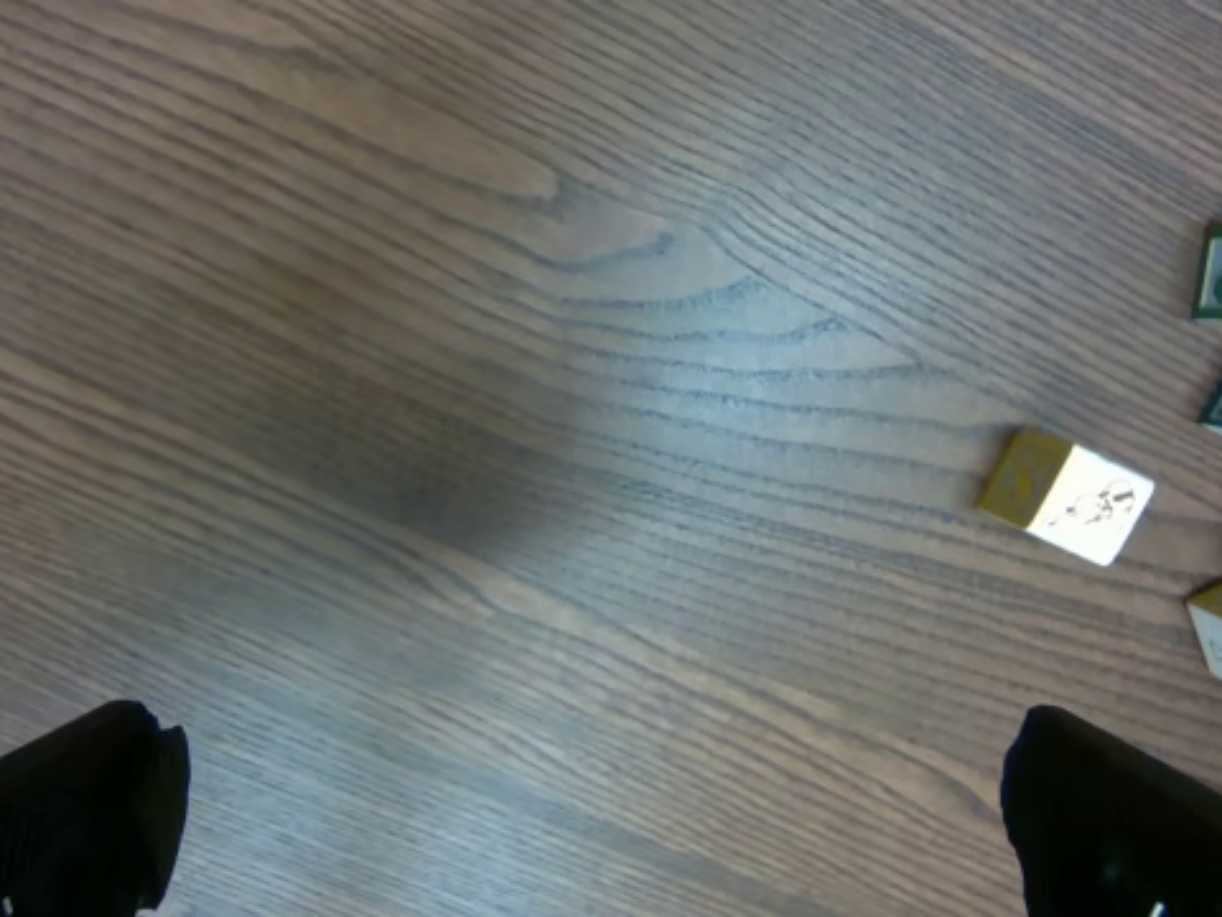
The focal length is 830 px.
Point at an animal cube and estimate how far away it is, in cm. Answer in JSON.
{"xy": [1062, 492], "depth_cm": 25.0}
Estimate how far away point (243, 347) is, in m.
0.26
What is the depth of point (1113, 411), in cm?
27.9
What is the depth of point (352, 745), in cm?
28.5
